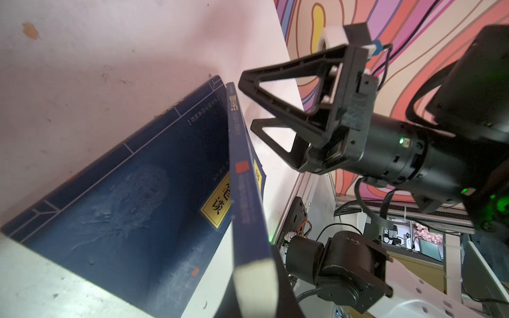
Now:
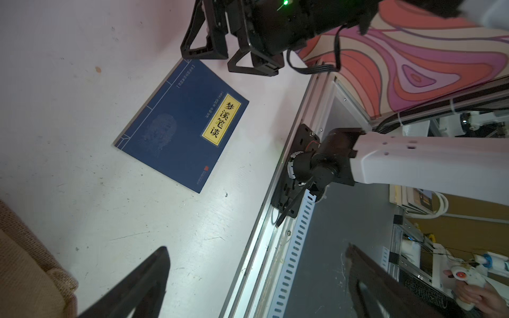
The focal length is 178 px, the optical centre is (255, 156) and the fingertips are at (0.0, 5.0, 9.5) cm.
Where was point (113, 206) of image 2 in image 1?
out of view
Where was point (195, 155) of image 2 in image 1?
[181, 246]
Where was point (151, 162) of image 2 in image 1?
[91, 268]
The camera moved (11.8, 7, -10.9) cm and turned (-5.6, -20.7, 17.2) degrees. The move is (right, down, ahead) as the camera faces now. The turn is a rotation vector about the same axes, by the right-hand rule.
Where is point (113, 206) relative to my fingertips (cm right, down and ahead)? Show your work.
In image 1: out of view, so can't triangulate
Depth by eye ~ 23.7 cm
Right of the camera ~ -18.9 cm
Down from the camera ~ 6.3 cm
From the fingertips = (right, down, depth) - fingertips = (-18.9, 6.3, 23.7) - (0.0, 5.0, 9.5) = (-18.9, 1.3, 14.2) cm
Between the fingers? no
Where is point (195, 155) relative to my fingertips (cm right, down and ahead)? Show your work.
In image 1: (181, 246)
Lens distortion: small
Corrected for the turn = (181, 246) rotated by (5.6, 20.7, -17.2) degrees = (274, 228)
Disparity in x = 274 - 195 = 79 px
Pixels from centre = 274 - 255 = 19 px
Depth = (focal length * move right - pixels from centre * move ahead) / disparity = (178 * 11.8 - 19 * (-10.9)) / 79 = (2100.4 - (-207.1)) / 79 = 2307.5 / 79 = 29.2 cm
Right of the camera = (x - centre x) * depth / focal length = (195 - 255) * 29.2 / 178 = -9.8 cm
Down from the camera = (y - centre y) * depth / focal length = (155 - 156) * 29.2 / 178 = -0.2 cm
From the fingertips = (right, down, depth) - fingertips = (-9.8, -0.2, 29.2) - (0.0, 5.0, 9.5) = (-9.8, -5.2, 19.7) cm
Between the fingers? no
